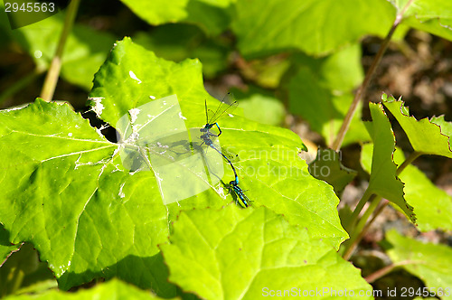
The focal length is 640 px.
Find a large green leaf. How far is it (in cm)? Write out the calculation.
Position in the image: (239, 135)
Edges: (108, 59), (345, 234)
Span in pixels = sqrt((345 - 108)**2 + (234 - 59)**2) = 295 px
Real span ~ 15.0 cm
Distance = focal length * real span / span in pixels = 640 * 15.0 / 295 = 32.5 cm
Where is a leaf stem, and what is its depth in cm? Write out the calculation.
Position in the image: (366, 81)
Edges: (334, 148), (411, 0)
Span in pixels = sqrt((411 - 334)**2 + (148 - 0)**2) = 167 px
Real span ~ 10.6 cm
Distance = focal length * real span / span in pixels = 640 * 10.6 / 167 = 40.6 cm
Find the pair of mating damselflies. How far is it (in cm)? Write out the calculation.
Position in the image: (210, 144)
Edges: (206, 100), (242, 206)
Span in pixels = sqrt((242 - 206)**2 + (206 - 100)**2) = 112 px
Real span ~ 5.6 cm
Distance = focal length * real span / span in pixels = 640 * 5.6 / 112 = 32.0 cm
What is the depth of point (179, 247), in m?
0.268
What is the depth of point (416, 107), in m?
0.537
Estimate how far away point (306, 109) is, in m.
0.485
